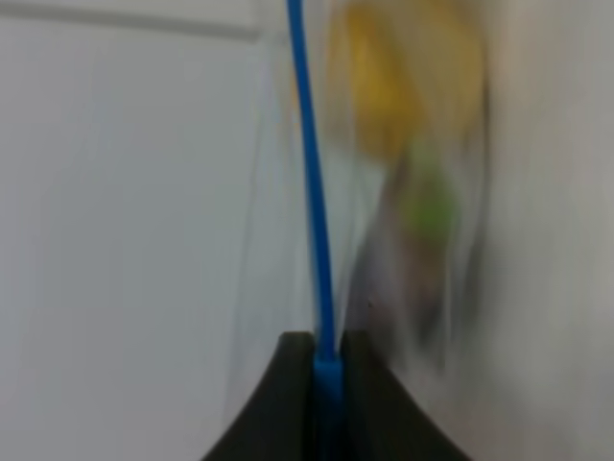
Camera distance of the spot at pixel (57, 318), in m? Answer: 0.426
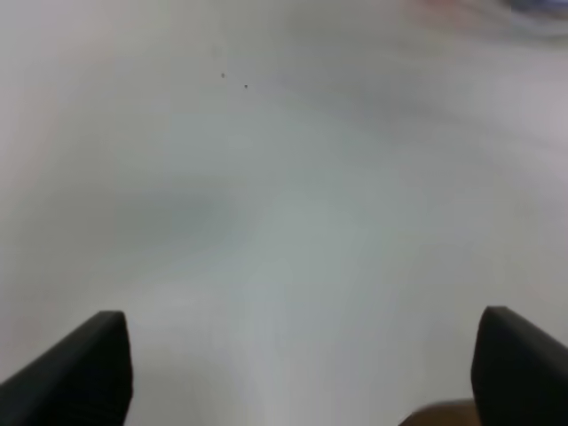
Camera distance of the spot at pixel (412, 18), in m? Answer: 0.425
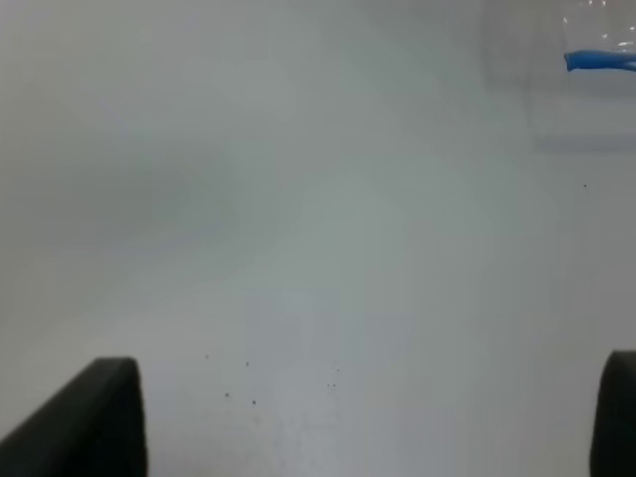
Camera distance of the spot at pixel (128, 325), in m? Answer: 0.397
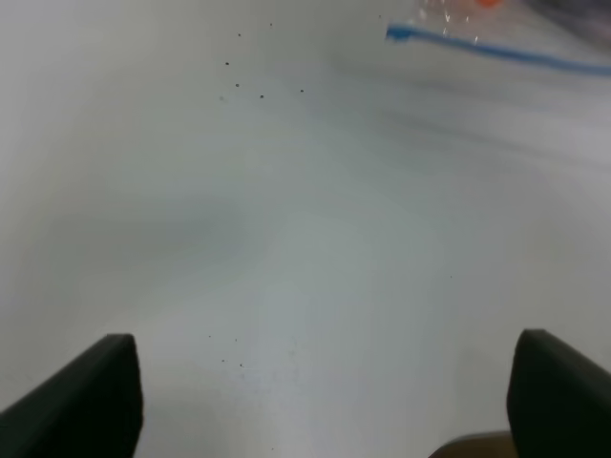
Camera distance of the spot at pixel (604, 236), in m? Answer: 0.421
